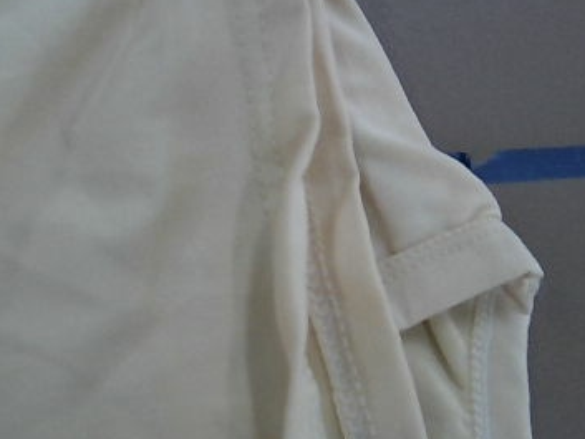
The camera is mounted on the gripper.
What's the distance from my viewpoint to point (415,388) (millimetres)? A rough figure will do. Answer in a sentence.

The estimated depth of point (415,388) from the camera is 187 millimetres.

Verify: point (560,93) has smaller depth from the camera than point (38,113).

no

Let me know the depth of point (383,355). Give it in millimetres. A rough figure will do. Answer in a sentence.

The picture puts point (383,355) at a depth of 179 millimetres.

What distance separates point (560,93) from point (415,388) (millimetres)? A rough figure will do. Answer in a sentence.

The distance separating point (560,93) and point (415,388) is roughly 104 millimetres.

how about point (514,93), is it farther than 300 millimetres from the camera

no

